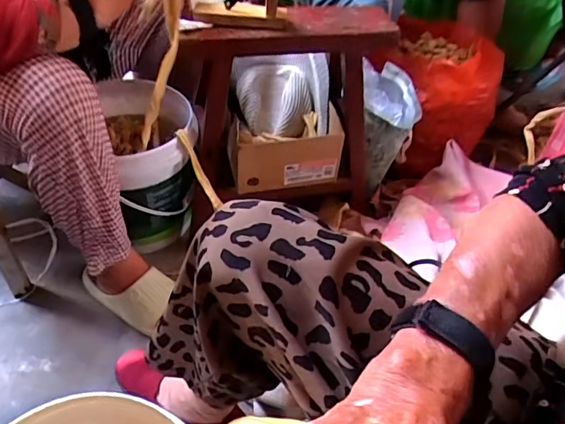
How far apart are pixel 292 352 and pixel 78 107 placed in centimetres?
44.0

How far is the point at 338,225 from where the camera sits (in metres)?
1.01

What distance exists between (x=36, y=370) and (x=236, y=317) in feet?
1.93

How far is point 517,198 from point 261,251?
192 millimetres

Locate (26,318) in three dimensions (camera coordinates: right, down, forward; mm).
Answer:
(-474, 196, 864)

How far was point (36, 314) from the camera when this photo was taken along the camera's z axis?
87.2 cm

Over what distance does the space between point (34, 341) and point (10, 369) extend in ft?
0.18

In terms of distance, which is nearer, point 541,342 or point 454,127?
point 541,342

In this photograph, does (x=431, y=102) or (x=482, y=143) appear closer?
(x=431, y=102)

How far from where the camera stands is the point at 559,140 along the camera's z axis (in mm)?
1067

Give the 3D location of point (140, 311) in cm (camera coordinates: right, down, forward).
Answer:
(-25.4, 17.9, 83.8)

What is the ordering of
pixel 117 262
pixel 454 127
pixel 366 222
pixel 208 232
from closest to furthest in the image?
pixel 208 232
pixel 117 262
pixel 366 222
pixel 454 127

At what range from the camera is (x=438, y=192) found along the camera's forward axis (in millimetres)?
1047

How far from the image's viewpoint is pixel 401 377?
0.26 meters

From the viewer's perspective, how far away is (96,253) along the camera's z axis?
741 mm

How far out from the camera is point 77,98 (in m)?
0.60

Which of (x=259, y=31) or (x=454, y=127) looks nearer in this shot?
(x=259, y=31)

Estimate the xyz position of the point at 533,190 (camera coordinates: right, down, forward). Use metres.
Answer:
(0.180, -0.015, 0.338)

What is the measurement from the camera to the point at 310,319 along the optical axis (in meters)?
0.37

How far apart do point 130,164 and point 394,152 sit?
1.733 feet

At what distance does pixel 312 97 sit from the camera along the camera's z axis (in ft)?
3.48

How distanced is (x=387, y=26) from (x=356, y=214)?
38.7 cm

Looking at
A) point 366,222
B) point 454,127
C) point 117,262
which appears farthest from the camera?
point 454,127
